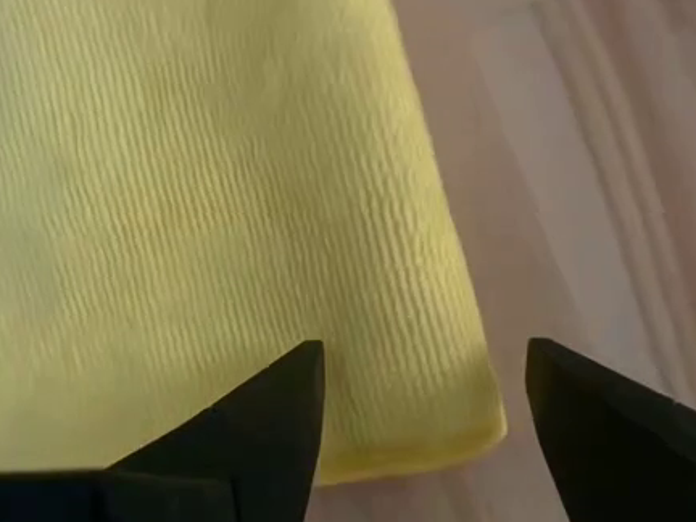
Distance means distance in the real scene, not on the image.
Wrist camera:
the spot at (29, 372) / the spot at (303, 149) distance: 0.087 m.
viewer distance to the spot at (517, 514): 0.117 m.
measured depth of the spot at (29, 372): 0.132 m.
